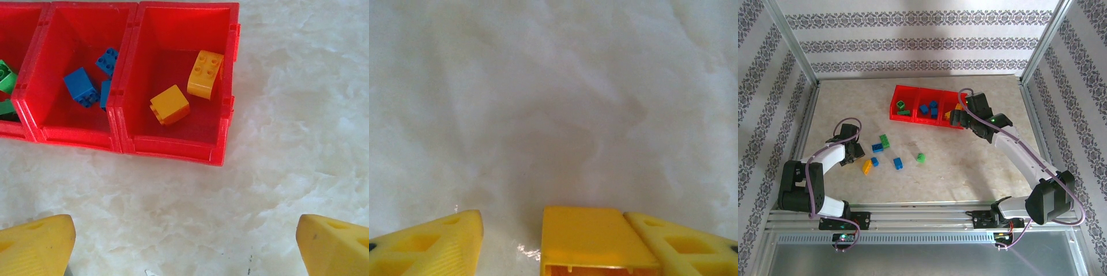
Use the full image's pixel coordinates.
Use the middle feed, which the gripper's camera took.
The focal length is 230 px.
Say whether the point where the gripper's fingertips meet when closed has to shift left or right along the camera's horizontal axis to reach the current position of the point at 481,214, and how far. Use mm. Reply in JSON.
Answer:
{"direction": "left", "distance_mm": 29}

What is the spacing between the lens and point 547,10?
0.094m

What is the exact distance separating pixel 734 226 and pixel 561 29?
0.384ft

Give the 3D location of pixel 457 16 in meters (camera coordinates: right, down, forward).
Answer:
(-0.038, -0.052, 0.094)

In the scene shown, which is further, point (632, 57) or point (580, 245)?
point (632, 57)

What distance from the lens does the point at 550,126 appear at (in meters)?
0.098

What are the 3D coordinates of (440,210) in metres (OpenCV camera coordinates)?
(-0.049, 0.032, 0.101)

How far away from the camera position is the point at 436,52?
0.313 ft

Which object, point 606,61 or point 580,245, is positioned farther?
point 606,61

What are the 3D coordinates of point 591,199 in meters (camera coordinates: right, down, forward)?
(0.019, 0.026, 0.101)

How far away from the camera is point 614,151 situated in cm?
9.9

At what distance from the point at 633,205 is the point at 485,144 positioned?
71mm

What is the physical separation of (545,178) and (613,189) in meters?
0.030

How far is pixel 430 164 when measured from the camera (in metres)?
0.100

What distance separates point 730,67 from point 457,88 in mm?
117

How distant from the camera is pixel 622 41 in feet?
0.311

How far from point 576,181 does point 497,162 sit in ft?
0.117

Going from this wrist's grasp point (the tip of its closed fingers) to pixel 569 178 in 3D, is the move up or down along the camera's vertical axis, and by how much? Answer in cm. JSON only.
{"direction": "up", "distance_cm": 1.7}

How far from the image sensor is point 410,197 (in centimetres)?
10.1

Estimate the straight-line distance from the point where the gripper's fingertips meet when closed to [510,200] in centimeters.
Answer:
2.1

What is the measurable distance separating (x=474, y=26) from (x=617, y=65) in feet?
0.205

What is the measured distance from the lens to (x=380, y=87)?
97 millimetres

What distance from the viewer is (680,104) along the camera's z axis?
0.097m

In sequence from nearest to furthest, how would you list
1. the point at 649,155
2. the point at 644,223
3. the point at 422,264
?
the point at 422,264 < the point at 644,223 < the point at 649,155

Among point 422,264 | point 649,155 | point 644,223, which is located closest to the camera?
point 422,264

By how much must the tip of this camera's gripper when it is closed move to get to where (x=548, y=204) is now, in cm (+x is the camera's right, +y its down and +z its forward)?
(-0.1, -0.5, 0.7)

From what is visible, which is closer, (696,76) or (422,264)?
(422,264)
